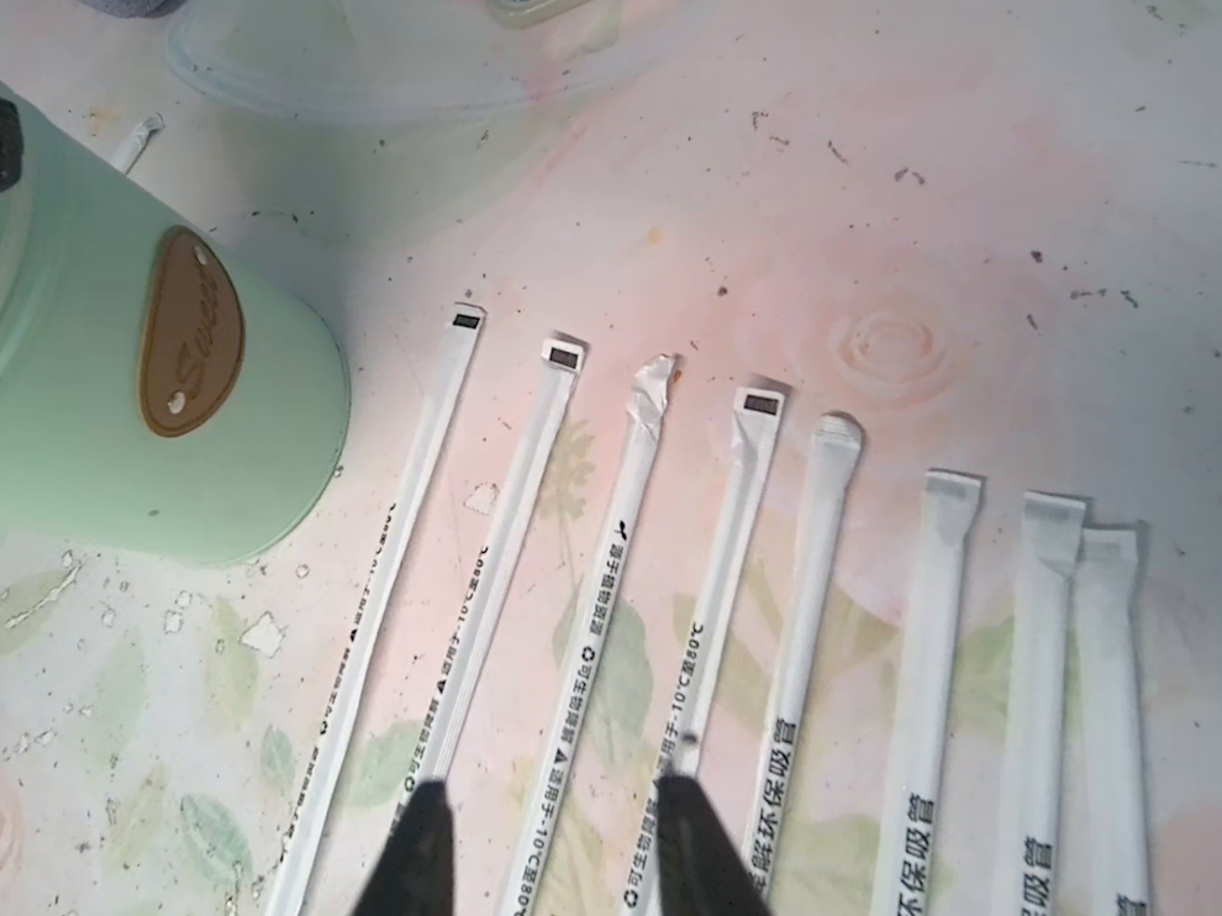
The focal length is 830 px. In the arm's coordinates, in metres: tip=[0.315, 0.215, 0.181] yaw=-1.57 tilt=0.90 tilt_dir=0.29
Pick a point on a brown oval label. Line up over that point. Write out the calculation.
Brown oval label: pixel (194, 335)
Spot straight below the gripper: (728, 745)
Offset right in the picture ≈ -0.133 m
Offset up in the picture ≈ 0.101 m
Picture right, in the arm's axes = (cos(yaw), sin(yaw)) = (cos(-1.57), sin(-1.57)) = (0.001, -1.000)
Picture up, in the arm's axes = (-sin(yaw), cos(yaw)) = (1.000, 0.001)
Move = offset right * picture right + offset up * picture up = -0.133 * (0.001, -1.000) + 0.101 * (1.000, 0.001) = (0.101, 0.133) m
New position = tip + move = (0.315, 0.215) + (0.101, 0.133) = (0.416, 0.348) m
Distance to move = sqrt(0.101^2 + 0.133^2) = 0.167 m
Lined up to begin with (within 0.02 m)? 0.167 >= 0.02, so no
